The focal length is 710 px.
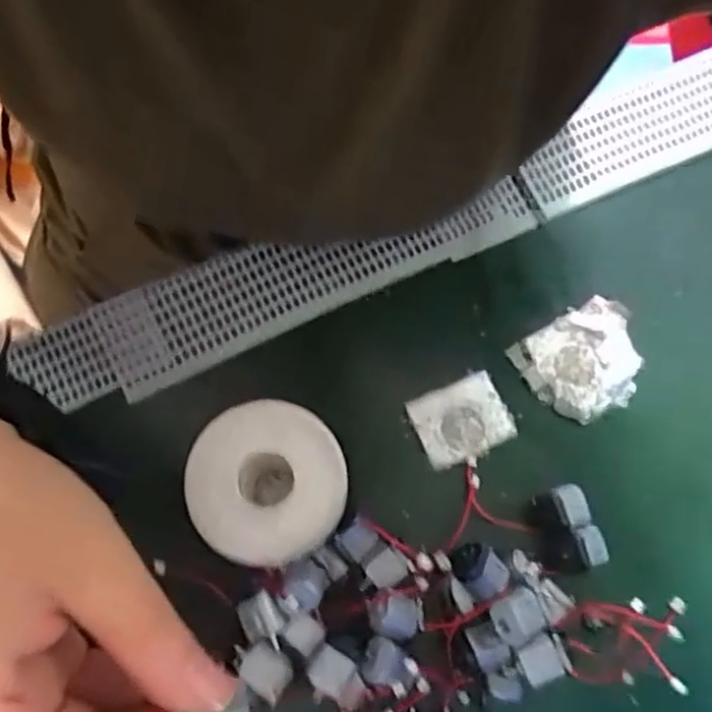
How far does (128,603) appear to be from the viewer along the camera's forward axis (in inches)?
7.14

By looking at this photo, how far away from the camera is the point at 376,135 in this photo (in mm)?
265

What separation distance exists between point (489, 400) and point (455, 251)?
0.083 m

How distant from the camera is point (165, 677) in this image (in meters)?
0.178

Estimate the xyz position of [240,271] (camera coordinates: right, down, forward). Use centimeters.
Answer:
(-6.1, -4.4, 37.2)

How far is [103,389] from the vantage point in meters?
0.355

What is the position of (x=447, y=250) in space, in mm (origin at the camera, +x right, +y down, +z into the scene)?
(50, -57, 381)

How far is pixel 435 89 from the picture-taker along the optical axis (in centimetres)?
24.3

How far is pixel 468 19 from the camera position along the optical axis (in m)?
0.213

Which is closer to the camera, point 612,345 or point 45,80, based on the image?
point 45,80

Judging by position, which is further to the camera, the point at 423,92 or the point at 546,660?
the point at 546,660

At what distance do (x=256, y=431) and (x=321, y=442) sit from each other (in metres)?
0.027

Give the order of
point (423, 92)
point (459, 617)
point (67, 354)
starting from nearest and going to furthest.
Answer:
point (423, 92) < point (459, 617) < point (67, 354)

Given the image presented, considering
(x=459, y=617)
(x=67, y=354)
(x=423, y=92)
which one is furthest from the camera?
(x=67, y=354)

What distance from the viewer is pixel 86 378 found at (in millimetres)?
355

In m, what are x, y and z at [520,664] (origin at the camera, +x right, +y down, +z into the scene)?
(0.070, 0.132, 0.302)

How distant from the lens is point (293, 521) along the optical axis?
283 mm

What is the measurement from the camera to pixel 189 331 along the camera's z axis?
363 mm

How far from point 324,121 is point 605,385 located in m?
0.201

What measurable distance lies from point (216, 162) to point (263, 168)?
0.019 metres

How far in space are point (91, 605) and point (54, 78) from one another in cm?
17.9
